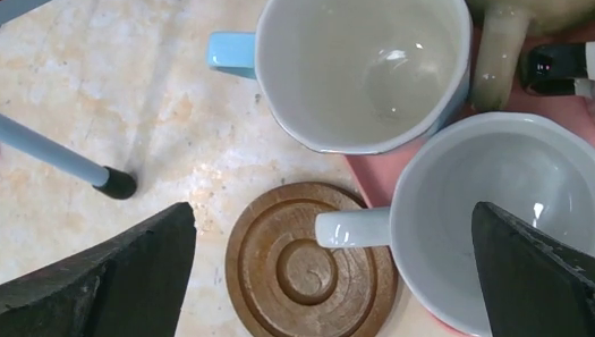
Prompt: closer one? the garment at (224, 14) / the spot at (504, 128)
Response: Garment not visible

